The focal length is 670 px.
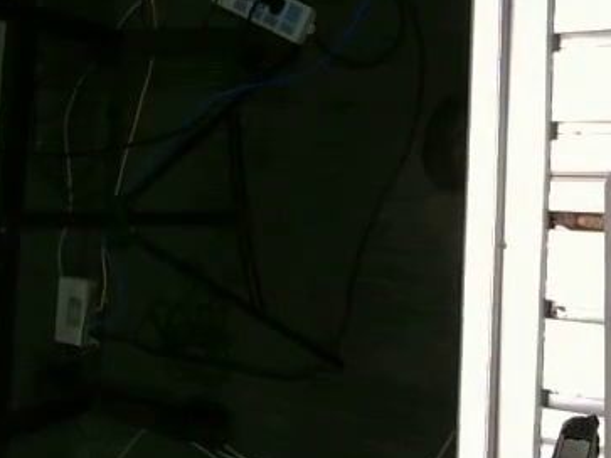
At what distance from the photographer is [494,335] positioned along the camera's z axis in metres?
0.285

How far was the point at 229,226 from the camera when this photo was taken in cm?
125.6

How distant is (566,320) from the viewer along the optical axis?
27.7cm

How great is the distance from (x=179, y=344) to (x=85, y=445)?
32.2 centimetres

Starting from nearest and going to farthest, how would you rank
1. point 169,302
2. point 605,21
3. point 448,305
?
point 605,21 < point 448,305 < point 169,302

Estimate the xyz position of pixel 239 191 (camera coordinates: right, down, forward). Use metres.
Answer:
(-0.120, -0.071, 1.244)

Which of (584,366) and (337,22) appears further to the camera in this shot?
(337,22)

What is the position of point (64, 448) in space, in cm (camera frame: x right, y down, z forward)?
(-50.0, 45.6, 143.7)

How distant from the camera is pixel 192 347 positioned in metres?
1.302

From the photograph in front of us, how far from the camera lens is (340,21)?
3.757ft

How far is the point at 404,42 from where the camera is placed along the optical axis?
109.4 centimetres

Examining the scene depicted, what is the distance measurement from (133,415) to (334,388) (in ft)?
1.477

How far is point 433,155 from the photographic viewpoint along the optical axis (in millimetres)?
1078

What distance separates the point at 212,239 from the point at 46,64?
56.4 centimetres

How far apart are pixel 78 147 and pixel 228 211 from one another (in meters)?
0.392

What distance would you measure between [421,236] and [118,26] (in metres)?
0.769

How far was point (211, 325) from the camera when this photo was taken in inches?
50.47

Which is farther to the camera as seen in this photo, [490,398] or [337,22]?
[337,22]

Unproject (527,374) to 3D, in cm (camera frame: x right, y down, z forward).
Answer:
(9.4, 6.2, 28.1)

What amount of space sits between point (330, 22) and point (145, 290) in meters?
0.634

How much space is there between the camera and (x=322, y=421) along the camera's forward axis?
117.5 cm

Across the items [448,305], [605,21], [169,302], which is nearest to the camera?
[605,21]

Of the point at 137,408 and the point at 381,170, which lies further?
the point at 137,408
